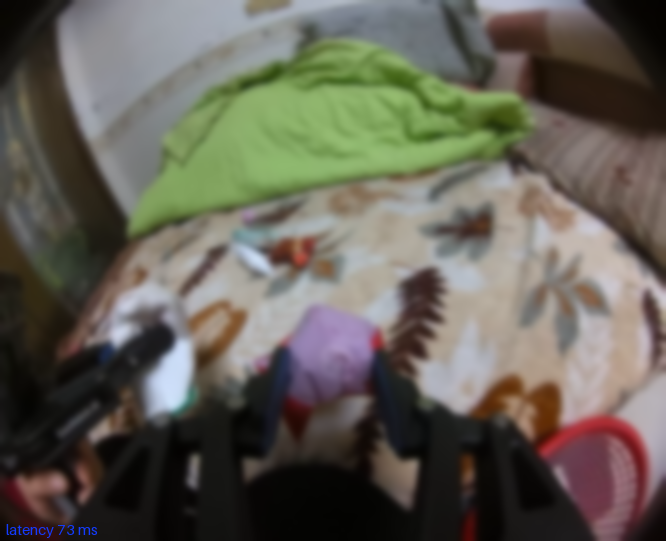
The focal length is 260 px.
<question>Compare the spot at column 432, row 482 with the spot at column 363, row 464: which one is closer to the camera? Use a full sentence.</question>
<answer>Comparing the spot at column 432, row 482 and the spot at column 363, row 464, the smaller distance from the camera belongs to the spot at column 432, row 482.</answer>
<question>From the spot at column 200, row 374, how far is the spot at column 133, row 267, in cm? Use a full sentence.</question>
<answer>The distance from the spot at column 200, row 374 to the spot at column 133, row 267 is 50.1 cm.</answer>
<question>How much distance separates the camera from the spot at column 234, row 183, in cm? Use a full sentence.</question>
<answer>The estimated depth of the spot at column 234, row 183 from the camera is 58.7 cm.</answer>
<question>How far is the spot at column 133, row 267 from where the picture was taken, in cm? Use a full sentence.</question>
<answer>The depth of the spot at column 133, row 267 is 54.5 cm.</answer>
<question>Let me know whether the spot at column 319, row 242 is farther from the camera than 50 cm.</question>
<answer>No</answer>
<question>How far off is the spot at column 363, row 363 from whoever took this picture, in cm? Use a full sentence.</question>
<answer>In camera coordinates, the spot at column 363, row 363 has a depth of 11.1 cm.</answer>
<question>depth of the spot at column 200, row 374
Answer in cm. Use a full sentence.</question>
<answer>From the viewpoint of this photo, the spot at column 200, row 374 is 25.9 cm away.</answer>
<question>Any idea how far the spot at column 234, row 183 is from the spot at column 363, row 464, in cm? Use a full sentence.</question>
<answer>Measured point to point, the spot at column 234, row 183 and the spot at column 363, row 464 are 64.4 cm apart.</answer>
